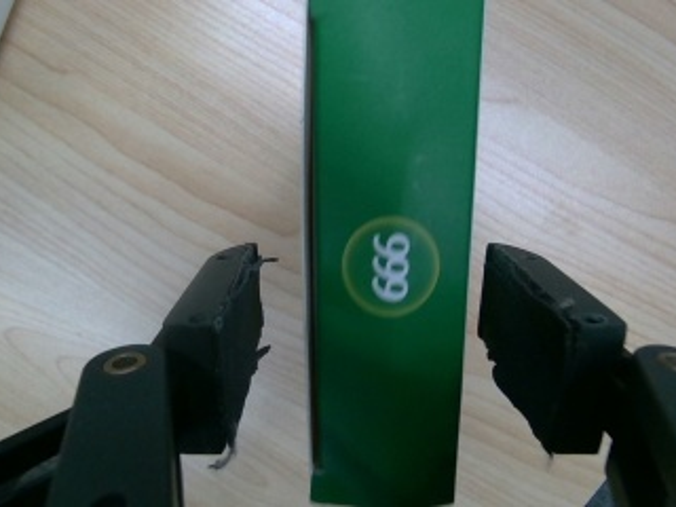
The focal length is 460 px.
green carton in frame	Yes
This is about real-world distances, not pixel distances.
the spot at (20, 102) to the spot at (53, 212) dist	5.2 cm
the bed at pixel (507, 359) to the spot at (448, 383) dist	No bed in this image
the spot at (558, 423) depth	7.7 cm
